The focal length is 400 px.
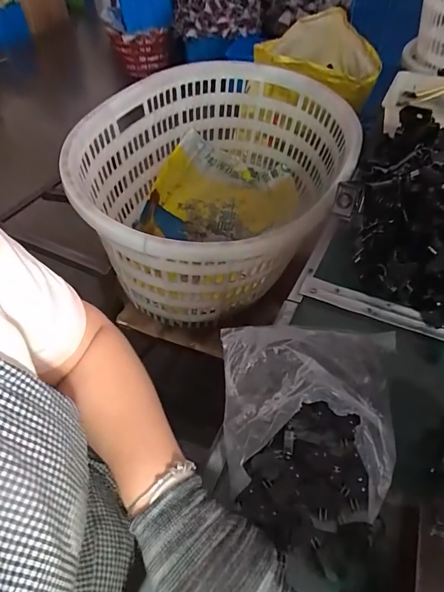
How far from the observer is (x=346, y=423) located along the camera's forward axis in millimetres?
402

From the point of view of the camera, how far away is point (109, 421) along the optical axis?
340 millimetres

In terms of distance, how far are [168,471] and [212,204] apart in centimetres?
88.8

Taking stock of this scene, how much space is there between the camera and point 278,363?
0.385 meters

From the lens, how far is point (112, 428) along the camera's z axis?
337 millimetres

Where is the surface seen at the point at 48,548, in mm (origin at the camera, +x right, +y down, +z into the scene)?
(-101, 146, 229)

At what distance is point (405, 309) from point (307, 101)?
725 millimetres

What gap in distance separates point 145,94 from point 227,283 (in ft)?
1.639

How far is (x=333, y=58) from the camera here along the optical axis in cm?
129.4

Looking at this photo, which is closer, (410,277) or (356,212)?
(410,277)

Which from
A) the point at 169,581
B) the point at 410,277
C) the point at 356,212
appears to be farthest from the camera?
the point at 356,212

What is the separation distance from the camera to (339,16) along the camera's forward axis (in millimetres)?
1183

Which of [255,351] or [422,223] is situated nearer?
[255,351]

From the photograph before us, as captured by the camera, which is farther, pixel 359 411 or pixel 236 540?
pixel 359 411

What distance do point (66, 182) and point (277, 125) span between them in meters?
0.636

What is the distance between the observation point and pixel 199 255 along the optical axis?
1.863 ft

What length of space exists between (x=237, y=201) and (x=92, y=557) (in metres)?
0.931

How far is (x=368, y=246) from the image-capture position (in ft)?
1.779

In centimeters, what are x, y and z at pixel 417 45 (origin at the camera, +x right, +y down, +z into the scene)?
(59.2, -76.0, 119.7)

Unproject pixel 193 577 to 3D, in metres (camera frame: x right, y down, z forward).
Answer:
(-0.018, 0.180, 0.253)

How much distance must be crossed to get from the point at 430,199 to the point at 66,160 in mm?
555

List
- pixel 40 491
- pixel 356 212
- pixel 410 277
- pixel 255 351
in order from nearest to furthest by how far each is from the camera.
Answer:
pixel 40 491
pixel 255 351
pixel 410 277
pixel 356 212

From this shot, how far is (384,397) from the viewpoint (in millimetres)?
404
